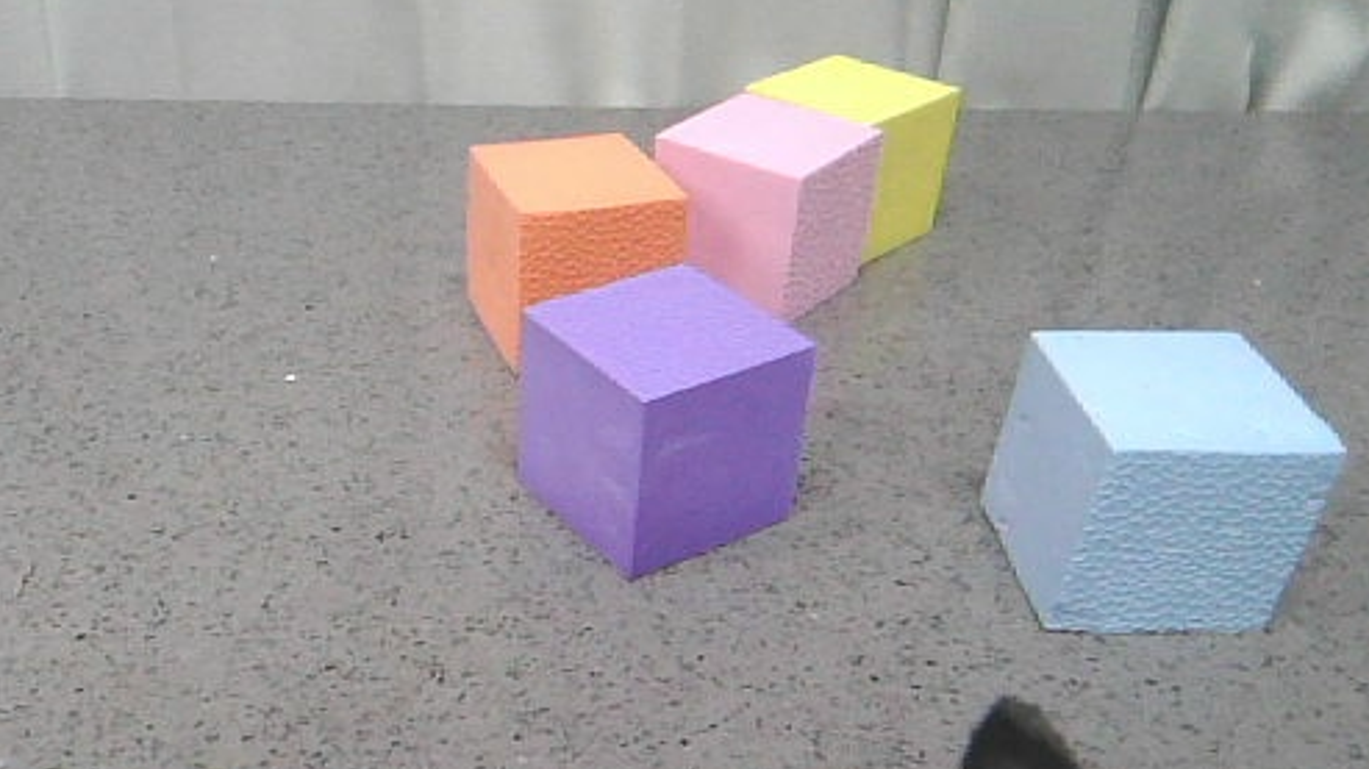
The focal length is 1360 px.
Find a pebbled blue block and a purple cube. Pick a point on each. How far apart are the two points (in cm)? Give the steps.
Pebbled blue block: at (1162, 478), depth ~ 33.9 cm
Purple cube: at (662, 395), depth ~ 35.1 cm
Offset across the image ~ 12.4 cm
Depth offset = 35.1 - 33.9 = 1.2 cm
Total distance = sqrt(offset across the image**2 + depth offset**2) = sqrt(12.4**2 + 1.2**2) = 12.5 cm
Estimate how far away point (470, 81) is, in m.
0.691
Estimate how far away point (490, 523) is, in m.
0.407
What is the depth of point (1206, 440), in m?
0.338
